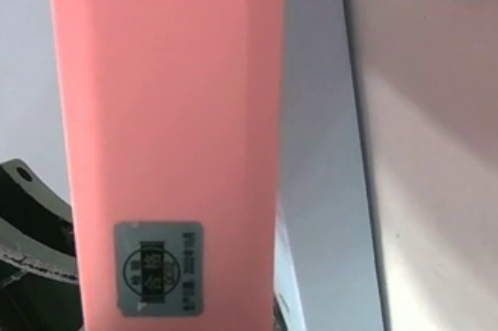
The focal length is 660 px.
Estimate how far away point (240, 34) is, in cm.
8.8
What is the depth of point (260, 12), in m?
0.087
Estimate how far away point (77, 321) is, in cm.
21.9
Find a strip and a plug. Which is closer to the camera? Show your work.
Strip: at (329, 203), depth ≈ 19.4 cm
Plug: at (164, 110), depth ≈ 9.2 cm
Comparison: 9.2 < 19.4
Answer: plug
